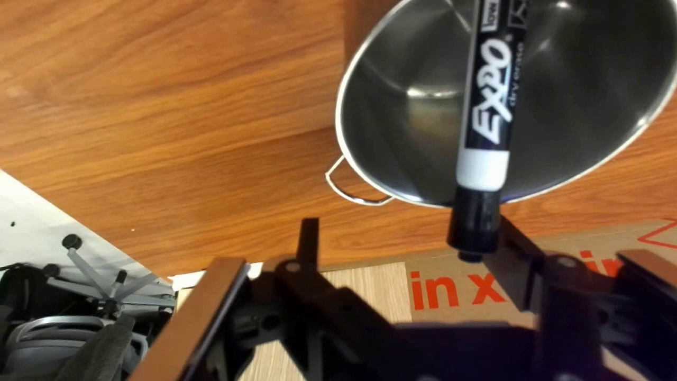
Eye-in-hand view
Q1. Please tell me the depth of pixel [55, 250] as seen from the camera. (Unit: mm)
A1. Approx. 1780 millimeters.

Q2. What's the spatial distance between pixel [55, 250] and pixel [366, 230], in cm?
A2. Approx. 200.4 centimeters.

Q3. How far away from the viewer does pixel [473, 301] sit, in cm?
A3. Approx. 27.0 centimeters.

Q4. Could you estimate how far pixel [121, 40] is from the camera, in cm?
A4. Approx. 18.0 centimeters.

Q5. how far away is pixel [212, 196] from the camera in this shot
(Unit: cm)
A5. Approx. 26.7 centimeters.

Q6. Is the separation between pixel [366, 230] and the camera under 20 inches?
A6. Yes.

